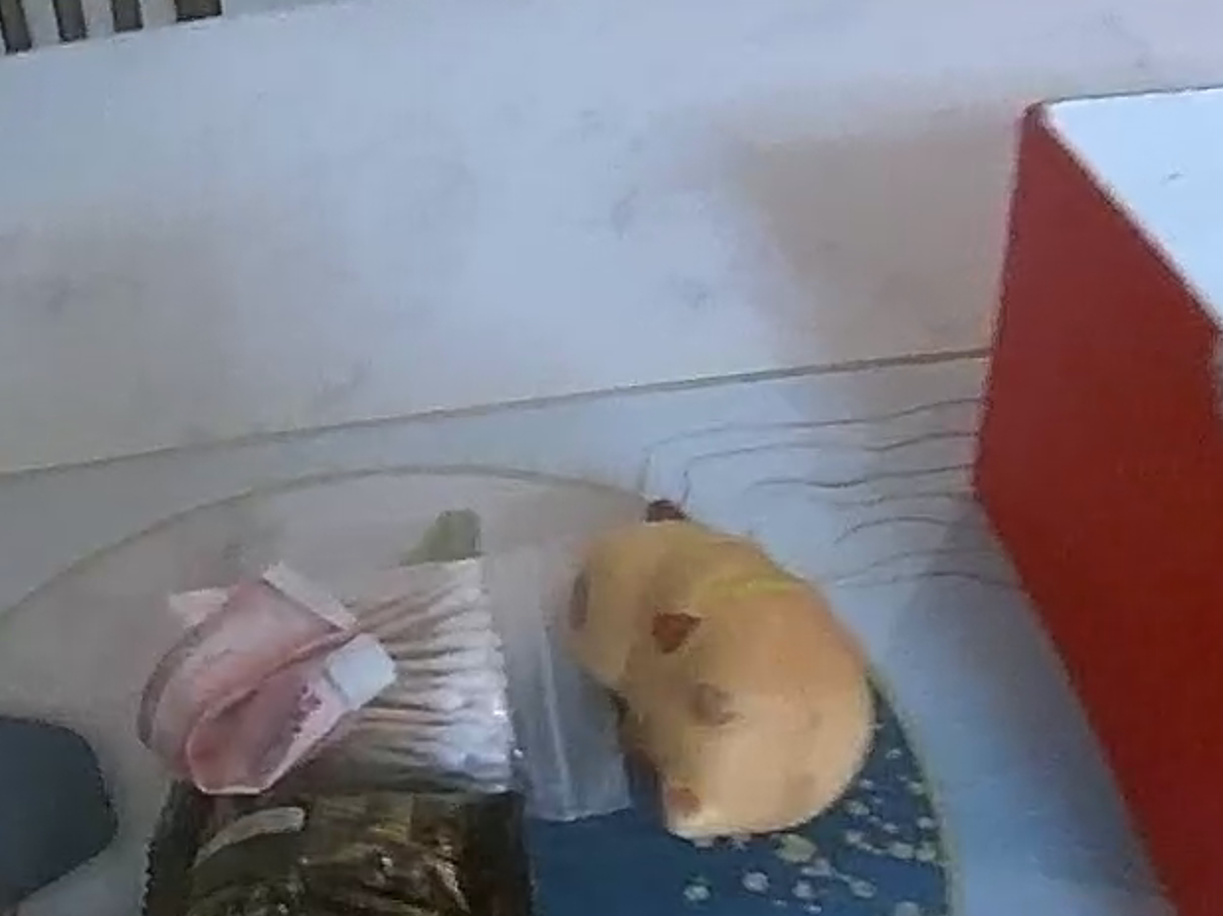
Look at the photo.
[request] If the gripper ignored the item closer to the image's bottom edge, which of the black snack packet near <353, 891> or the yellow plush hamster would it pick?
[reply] the yellow plush hamster
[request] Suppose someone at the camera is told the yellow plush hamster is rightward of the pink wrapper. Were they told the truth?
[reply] yes
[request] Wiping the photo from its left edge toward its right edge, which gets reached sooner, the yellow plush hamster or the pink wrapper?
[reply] the pink wrapper
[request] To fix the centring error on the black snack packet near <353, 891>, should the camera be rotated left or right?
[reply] left
